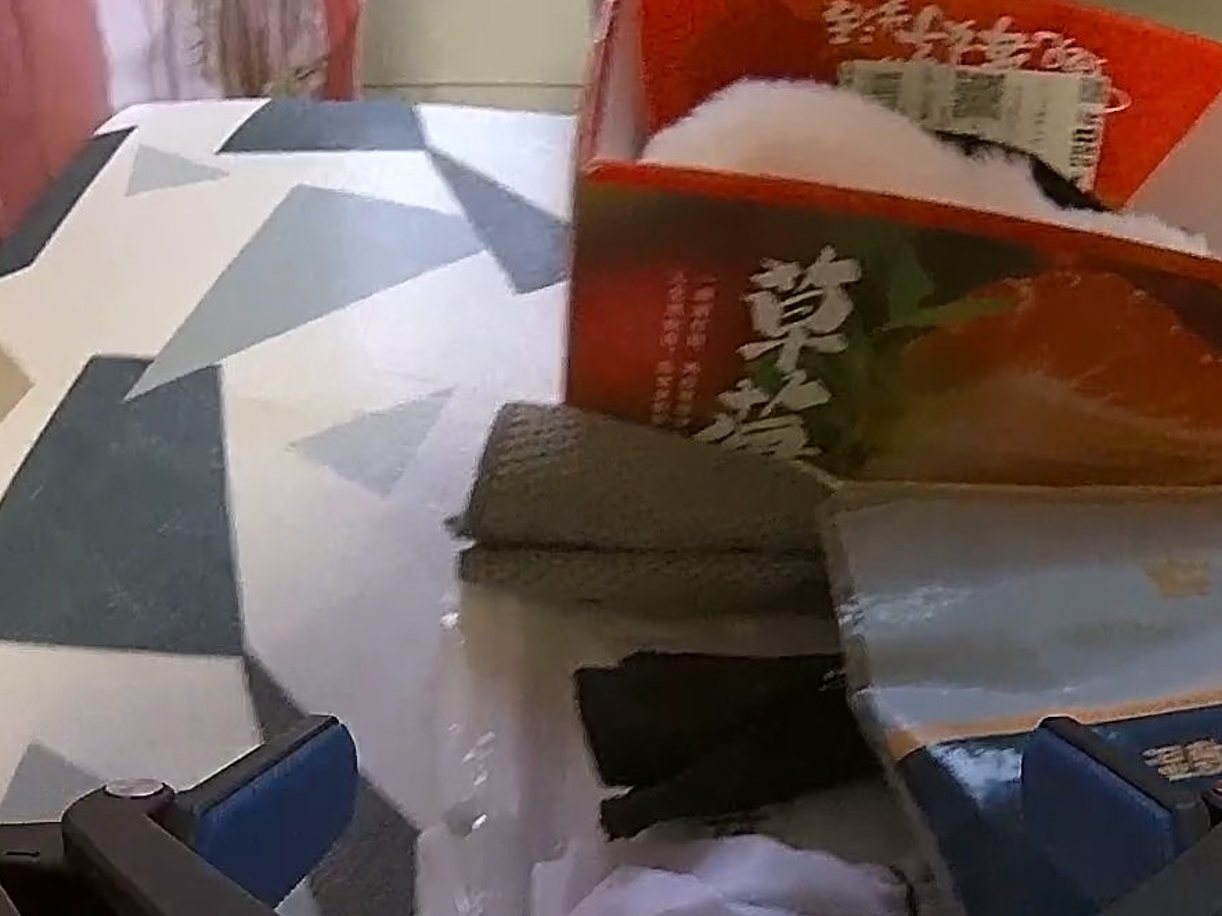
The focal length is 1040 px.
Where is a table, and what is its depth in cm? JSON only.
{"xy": [83, 450], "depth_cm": 32.7}
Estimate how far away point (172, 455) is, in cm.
33.1
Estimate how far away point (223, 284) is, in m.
0.400
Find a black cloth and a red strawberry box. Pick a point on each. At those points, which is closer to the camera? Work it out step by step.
Black cloth: pixel (706, 727), depth ≈ 22.7 cm
Red strawberry box: pixel (983, 381), depth ≈ 28.7 cm
Compare the depths: 22.7 < 28.7
Answer: black cloth
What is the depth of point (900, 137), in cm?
33.8
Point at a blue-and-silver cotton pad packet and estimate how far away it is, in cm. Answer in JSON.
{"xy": [1149, 630], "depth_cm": 22.6}
